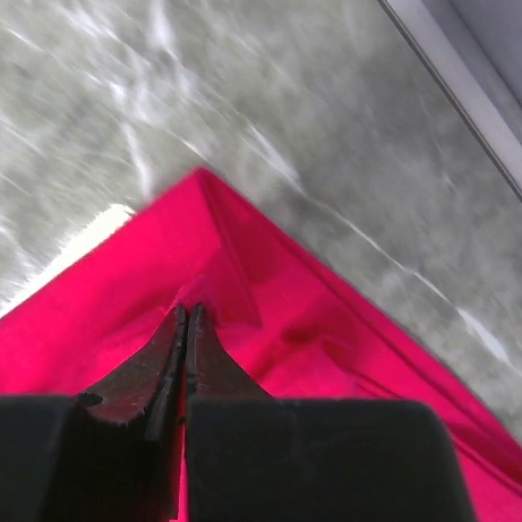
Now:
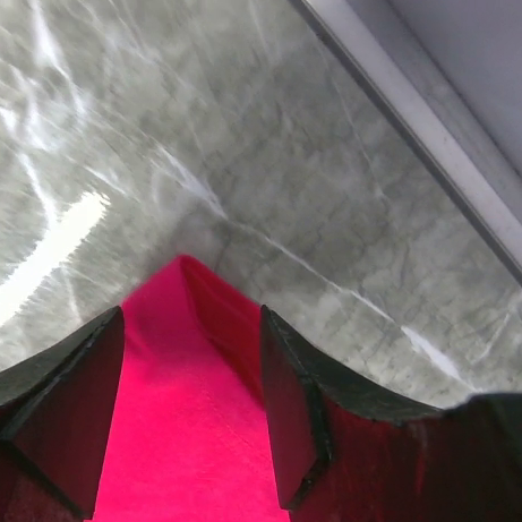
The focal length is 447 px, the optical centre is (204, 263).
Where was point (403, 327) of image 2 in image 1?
[459, 309]
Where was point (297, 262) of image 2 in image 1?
[365, 240]
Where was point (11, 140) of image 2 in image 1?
[118, 112]
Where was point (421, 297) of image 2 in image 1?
[479, 281]
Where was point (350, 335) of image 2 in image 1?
[408, 314]
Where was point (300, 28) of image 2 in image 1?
[388, 27]
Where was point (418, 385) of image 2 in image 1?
[469, 367]
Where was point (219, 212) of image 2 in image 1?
[298, 189]
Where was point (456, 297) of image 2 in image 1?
[512, 283]
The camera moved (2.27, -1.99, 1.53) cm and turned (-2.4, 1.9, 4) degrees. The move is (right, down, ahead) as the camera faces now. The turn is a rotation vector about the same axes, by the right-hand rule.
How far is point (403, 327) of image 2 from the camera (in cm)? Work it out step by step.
Same point in image 1: (459, 309)
Lens distortion: small
Corrected for the turn = (459, 309) rotated by (2.4, -1.9, -4) degrees = (441, 273)
Disparity in y = 273 - 327 = -54 px
Pixels from centre = 273 - 263 = 10 px
Depth = (focal length · move down - pixels from centre · move ahead) / disparity = (447 · (-1.99) - 10 · 1.53) / (-54) = (-889.53 - 15.3) / (-54) = -904.83 / (-54) = 16.8 cm
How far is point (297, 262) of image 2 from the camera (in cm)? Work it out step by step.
Same point in image 1: (365, 240)
Lens distortion: small
Corrected for the turn = (365, 240) rotated by (2.4, -1.9, -4) degrees = (346, 211)
Disparity in y = 211 - 262 = -51 px
Pixels from centre = 211 - 263 = -52 px
Depth = (focal length · move down - pixels from centre · move ahead) / disparity = (447 · (-1.99) - (-52) · 1.53) / (-51) = (-889.53 - (-79.56)) / (-51) = -809.97 / (-51) = 15.9 cm
